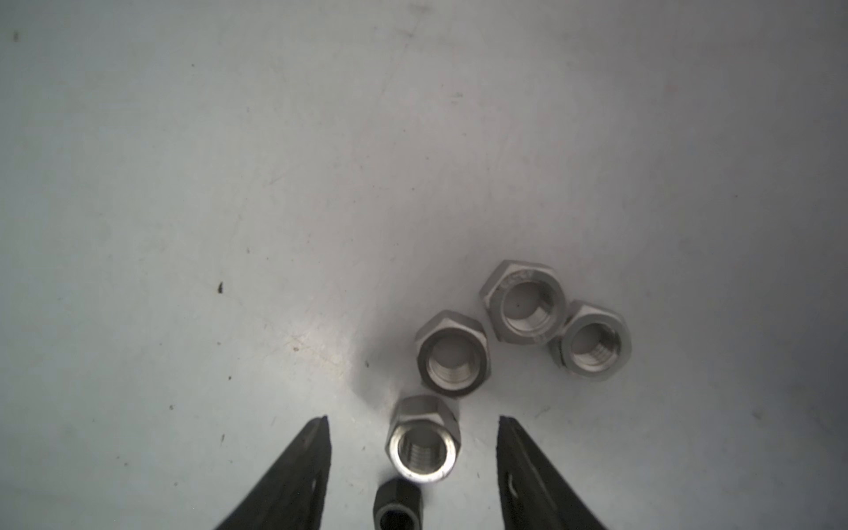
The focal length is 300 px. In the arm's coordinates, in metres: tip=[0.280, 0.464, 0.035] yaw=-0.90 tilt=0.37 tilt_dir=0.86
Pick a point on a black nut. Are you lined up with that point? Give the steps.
Black nut: pixel (399, 494)
Going straight down, the gripper lands at: (420, 421)
Offset right in the image ~ -0.008 m
Offset up in the image ~ -0.029 m
Image right, in the arm's axes = (cos(yaw), sin(yaw)) = (cos(-0.90), sin(-0.90)) = (0.622, -0.783)
Image up, in the arm's axes = (-sin(yaw), cos(yaw)) = (0.783, 0.622)
Move = offset right * image right + offset up * image up = -0.008 * (0.622, -0.783) + (-0.029) * (0.783, 0.622) = (-0.028, -0.012) m
Goal = tip + move = (0.280, 0.464) + (-0.028, -0.012) = (0.252, 0.452) m
Length of the move = sqrt((-0.028)**2 + (-0.012)**2) = 0.030 m
Lined up (within 0.02 m)? 0.030 >= 0.02, so no
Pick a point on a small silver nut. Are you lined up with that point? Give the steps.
Small silver nut: pixel (525, 323)
Going straight down, the gripper lands at: (420, 421)
Offset right in the image ~ 0.035 m
Offset up in the image ~ 0.032 m
Image right, in the arm's axes = (cos(yaw), sin(yaw)) = (cos(-0.90), sin(-0.90)) = (0.622, -0.783)
Image up, in the arm's axes = (-sin(yaw), cos(yaw)) = (0.783, 0.622)
Move = offset right * image right + offset up * image up = 0.035 * (0.622, -0.783) + 0.032 * (0.783, 0.622) = (0.047, -0.008) m
Goal = tip + move = (0.280, 0.464) + (0.047, -0.008) = (0.327, 0.456) m
Length of the move = sqrt(0.047**2 + (-0.008)**2) = 0.048 m
Lined up (within 0.02 m)? 0.048 >= 0.02, so no
